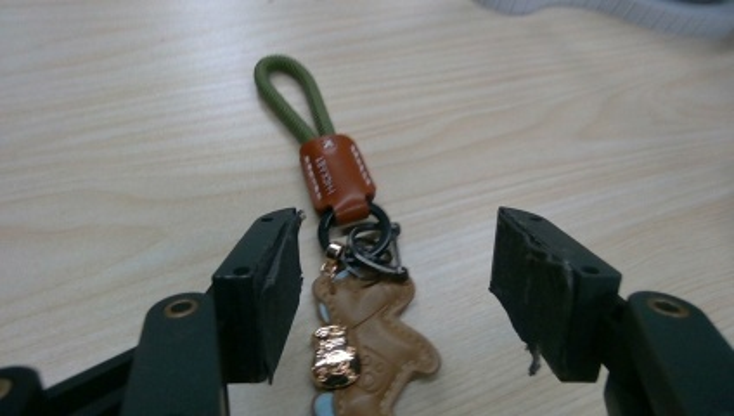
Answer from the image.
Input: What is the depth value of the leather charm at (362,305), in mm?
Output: Roughly 124 millimeters.
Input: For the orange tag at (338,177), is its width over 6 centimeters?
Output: No
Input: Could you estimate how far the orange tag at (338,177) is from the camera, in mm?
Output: It's 146 millimeters away.
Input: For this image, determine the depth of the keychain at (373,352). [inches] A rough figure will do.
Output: The depth is 5 inches.
